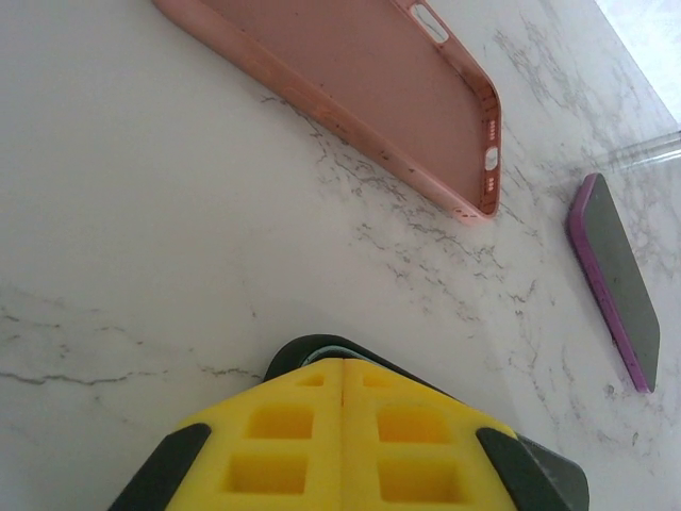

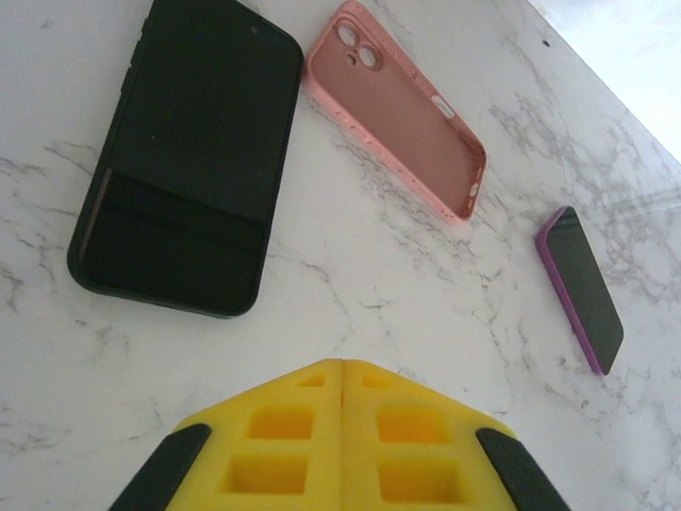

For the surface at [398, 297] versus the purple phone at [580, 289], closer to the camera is the surface at [398, 297].
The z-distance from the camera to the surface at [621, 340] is 396 millimetres.
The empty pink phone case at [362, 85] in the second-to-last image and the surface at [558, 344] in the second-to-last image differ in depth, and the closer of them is the empty pink phone case at [362, 85] in the second-to-last image.
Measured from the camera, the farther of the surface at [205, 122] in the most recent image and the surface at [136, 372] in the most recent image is the surface at [205, 122] in the most recent image.
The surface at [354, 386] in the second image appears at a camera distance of 77 millimetres.
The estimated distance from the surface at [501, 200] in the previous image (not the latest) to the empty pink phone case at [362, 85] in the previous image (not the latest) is 97 millimetres.
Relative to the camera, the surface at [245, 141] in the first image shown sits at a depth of 110 millimetres.
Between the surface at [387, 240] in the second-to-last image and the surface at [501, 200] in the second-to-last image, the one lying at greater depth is the surface at [501, 200] in the second-to-last image.
